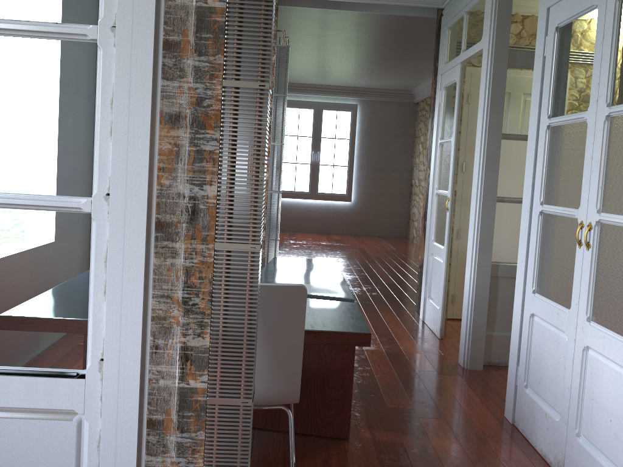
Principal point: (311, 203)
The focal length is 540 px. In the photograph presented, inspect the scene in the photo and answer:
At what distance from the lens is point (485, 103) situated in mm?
3571

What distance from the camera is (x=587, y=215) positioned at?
2.28 metres

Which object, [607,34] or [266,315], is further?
[607,34]

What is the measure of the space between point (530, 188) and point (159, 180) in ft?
6.93

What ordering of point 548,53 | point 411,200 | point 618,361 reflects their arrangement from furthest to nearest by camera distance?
point 411,200 > point 548,53 > point 618,361

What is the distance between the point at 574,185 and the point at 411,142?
28.8 feet

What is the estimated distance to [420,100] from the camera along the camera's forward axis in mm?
10621

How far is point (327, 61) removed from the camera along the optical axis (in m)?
8.47

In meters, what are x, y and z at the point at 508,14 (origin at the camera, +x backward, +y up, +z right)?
(-3.52, 1.24, 1.29)

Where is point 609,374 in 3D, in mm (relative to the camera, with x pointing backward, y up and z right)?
(-2084, -661, 1152)

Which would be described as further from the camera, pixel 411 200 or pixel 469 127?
pixel 411 200

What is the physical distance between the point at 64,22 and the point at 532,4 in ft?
14.8

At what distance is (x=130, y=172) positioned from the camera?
1.35 metres

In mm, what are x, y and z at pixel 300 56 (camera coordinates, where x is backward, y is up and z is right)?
(-8222, 2238, -163)

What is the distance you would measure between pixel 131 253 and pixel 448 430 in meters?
2.10

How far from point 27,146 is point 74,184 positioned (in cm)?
15

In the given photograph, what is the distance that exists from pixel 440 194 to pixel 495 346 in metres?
1.36

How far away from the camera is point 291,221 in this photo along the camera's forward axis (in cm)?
1109

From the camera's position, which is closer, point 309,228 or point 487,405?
point 487,405

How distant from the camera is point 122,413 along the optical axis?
1.39 metres

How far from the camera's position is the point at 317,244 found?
30.9 feet

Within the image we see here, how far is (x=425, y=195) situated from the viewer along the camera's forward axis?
5.06 meters

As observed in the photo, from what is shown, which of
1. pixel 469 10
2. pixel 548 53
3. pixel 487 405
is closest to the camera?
pixel 548 53
